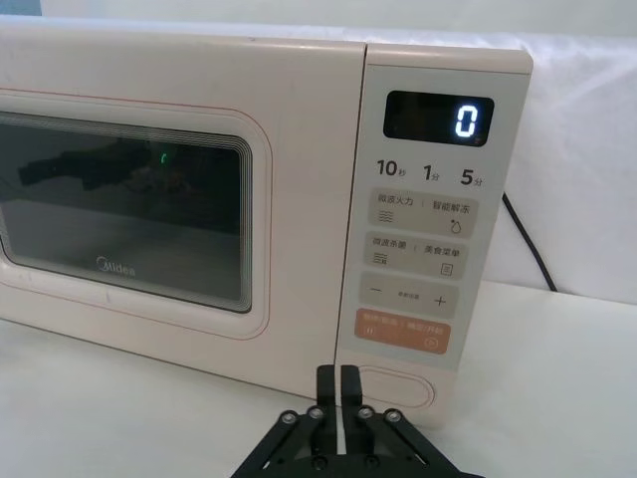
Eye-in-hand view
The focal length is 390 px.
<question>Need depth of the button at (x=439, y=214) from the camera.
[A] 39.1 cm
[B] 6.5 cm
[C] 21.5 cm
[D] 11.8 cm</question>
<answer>[C] 21.5 cm</answer>
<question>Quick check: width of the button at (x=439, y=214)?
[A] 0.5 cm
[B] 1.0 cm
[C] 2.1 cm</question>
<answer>[C] 2.1 cm</answer>
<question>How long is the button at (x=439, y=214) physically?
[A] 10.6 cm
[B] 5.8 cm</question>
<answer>[B] 5.8 cm</answer>
